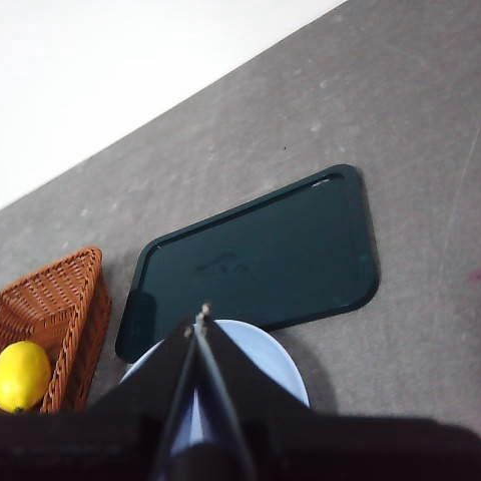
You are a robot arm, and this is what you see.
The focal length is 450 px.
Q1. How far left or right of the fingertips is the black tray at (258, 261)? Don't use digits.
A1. Right: six centimetres.

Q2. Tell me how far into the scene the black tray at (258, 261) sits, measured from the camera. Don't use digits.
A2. Forty-three centimetres.

